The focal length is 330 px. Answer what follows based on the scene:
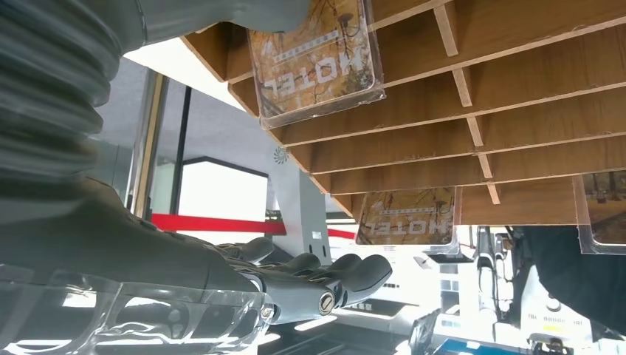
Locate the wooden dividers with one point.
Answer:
(472,103)

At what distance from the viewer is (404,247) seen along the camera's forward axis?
6.13 inches

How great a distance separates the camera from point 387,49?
12.1cm

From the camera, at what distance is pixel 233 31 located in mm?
141
